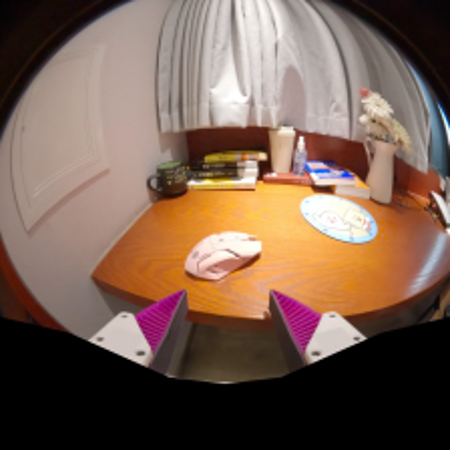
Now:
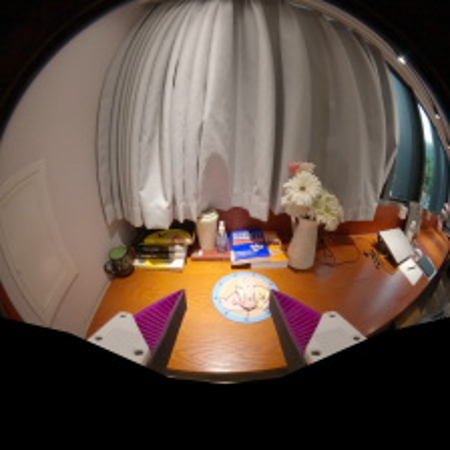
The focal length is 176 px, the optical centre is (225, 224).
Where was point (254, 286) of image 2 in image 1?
[345, 207]
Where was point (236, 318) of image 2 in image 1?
[338, 236]
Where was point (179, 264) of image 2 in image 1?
[251, 181]
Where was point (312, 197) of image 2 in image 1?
[389, 113]
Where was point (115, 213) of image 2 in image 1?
[171, 124]
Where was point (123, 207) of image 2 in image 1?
[183, 116]
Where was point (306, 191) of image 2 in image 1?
[382, 108]
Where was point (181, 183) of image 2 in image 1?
[260, 84]
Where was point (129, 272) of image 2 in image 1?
[181, 192]
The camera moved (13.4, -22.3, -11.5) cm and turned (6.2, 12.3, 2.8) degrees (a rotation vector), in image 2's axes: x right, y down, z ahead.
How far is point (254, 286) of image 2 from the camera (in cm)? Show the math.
In image 1: (345, 207)
Lens distortion: too large to triangulate
Depth ≈ 57.5 cm
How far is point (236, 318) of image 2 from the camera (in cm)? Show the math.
In image 1: (338, 236)
Lens distortion: too large to triangulate
Depth ≈ 46.1 cm
